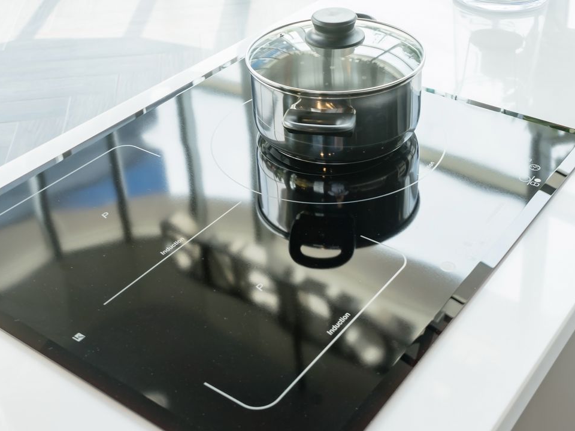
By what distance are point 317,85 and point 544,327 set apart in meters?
0.41

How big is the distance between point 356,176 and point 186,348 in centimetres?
32

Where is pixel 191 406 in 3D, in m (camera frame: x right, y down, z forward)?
(-0.08, 0.15, 0.54)

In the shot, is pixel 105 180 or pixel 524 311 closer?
pixel 524 311

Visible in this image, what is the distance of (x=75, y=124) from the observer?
8.72 ft

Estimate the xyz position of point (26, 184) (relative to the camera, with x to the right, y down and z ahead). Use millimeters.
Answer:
(-317, -37, 827)

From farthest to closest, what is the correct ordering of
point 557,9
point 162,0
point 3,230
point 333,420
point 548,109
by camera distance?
1. point 162,0
2. point 557,9
3. point 548,109
4. point 3,230
5. point 333,420

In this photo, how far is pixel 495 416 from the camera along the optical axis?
0.53 metres

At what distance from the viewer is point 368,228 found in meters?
0.73

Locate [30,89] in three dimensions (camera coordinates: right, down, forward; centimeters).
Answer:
(-109, -54, 291)

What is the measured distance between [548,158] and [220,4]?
10.0ft

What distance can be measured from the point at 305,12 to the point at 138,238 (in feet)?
2.25

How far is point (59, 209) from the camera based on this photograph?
0.78m

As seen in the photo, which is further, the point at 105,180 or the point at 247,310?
the point at 105,180

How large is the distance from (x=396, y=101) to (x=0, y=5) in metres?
3.50

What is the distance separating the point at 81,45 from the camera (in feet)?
10.7

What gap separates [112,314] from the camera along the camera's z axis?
2.08ft

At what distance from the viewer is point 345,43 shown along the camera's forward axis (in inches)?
32.4

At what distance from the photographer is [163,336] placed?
0.61 m

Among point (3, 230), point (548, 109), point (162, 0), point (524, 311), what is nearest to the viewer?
point (524, 311)

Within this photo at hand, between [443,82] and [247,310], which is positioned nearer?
[247,310]

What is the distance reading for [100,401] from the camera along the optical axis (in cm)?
56

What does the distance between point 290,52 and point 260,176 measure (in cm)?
16
